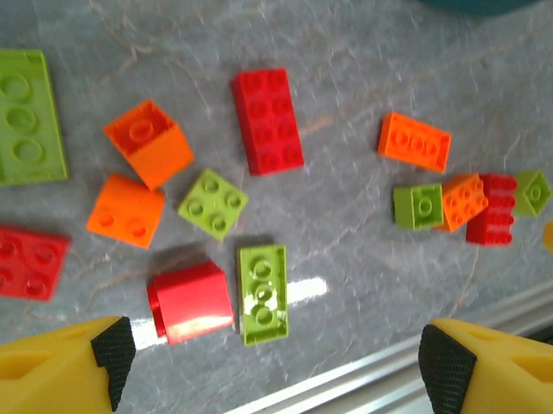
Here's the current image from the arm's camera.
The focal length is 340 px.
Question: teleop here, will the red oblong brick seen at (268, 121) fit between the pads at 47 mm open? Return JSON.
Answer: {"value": true}

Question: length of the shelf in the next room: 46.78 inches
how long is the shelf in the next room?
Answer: the shelf in the next room is 46.78 inches long.

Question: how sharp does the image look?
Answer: a bit soft and blurry

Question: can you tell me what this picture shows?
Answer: it shows red, orange and green toy bricks scattered on a grey marbled surface, with a gripper's two fingers at the bottom.

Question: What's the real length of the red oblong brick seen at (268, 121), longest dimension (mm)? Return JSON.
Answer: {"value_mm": 63}

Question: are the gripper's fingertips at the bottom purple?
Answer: no, they're yellow with black parts.

